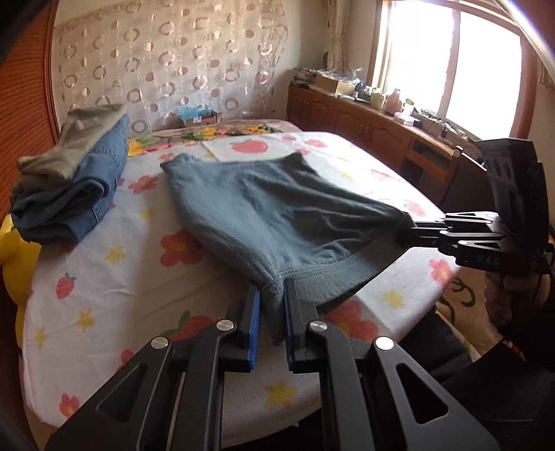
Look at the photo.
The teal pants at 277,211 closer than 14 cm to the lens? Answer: no
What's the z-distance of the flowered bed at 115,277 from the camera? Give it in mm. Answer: 178 mm
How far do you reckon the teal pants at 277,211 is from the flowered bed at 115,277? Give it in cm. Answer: 20.1 cm
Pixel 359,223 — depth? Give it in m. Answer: 0.211 m
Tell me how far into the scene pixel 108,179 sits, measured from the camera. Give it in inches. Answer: 7.4 in
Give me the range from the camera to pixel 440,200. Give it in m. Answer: 0.791 m
